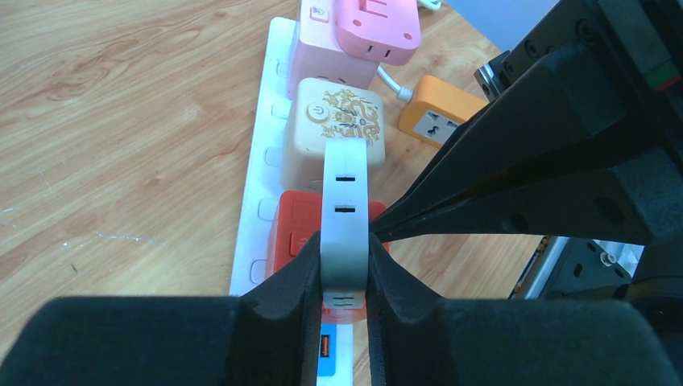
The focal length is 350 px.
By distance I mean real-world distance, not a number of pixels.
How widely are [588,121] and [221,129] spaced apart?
0.851 feet

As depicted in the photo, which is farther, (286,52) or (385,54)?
(286,52)

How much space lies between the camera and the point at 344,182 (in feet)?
0.414

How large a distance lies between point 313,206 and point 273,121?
11.0cm

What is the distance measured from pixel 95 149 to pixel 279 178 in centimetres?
13.6

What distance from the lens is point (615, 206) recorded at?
0.083 meters

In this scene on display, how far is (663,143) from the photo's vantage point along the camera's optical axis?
0.253 ft

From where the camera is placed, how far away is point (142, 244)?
9.06 inches

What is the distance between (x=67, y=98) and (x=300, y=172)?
194 mm

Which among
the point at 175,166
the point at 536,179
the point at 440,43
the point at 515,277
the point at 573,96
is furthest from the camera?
the point at 440,43

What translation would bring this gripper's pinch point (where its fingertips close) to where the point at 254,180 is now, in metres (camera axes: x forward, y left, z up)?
(0.090, 0.063, 0.029)

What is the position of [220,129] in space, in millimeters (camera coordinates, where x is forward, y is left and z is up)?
(281, 103, 55)

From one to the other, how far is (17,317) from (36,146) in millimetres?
113

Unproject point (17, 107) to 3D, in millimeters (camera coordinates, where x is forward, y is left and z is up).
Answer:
(241, 232, 63)

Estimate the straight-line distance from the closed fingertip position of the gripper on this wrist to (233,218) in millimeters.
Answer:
134

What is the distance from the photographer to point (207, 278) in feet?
0.766

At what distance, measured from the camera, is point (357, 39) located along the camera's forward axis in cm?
22.0

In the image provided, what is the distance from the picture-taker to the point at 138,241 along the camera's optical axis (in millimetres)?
230

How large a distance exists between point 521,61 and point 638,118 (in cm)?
4.3

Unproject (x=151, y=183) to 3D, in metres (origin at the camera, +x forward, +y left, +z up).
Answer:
(0.248, 0.140, 0.009)

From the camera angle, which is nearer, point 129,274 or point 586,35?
point 586,35

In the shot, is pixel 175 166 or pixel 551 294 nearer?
pixel 175 166

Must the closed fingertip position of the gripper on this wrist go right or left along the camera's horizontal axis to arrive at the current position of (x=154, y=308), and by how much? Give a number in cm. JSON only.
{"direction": "left", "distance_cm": 1.9}

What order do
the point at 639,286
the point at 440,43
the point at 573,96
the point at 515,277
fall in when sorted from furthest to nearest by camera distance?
the point at 440,43 → the point at 515,277 → the point at 639,286 → the point at 573,96

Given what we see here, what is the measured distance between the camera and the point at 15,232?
21.2cm

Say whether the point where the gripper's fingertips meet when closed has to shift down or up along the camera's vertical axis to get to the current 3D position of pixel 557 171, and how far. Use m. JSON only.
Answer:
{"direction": "up", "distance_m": 0.025}

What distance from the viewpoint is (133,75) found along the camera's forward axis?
0.277 m
